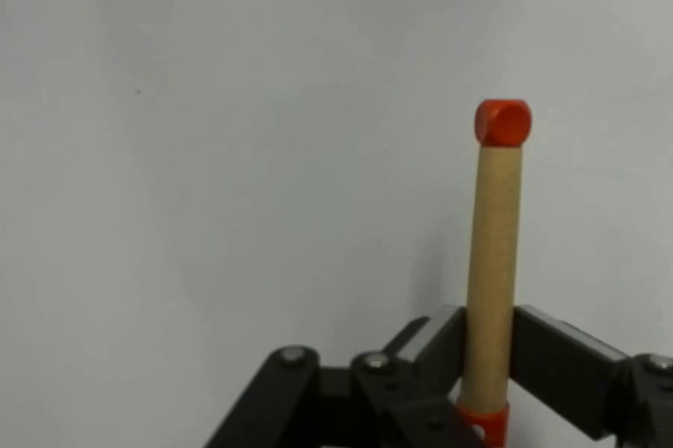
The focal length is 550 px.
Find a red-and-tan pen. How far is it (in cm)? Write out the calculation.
Location: (493, 271)
Endpoints: (468, 272), (515, 275)
Span in the image = sqrt((515 - 468)^2 + (275 - 272)^2) = 47 px
Physical span: about 1.3 cm
Distance = focal length * physical span / span in the image = 550 * 1.3 / 47 = 15.2 cm
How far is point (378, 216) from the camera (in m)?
0.20
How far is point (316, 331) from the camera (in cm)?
23.6
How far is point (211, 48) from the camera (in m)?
0.18
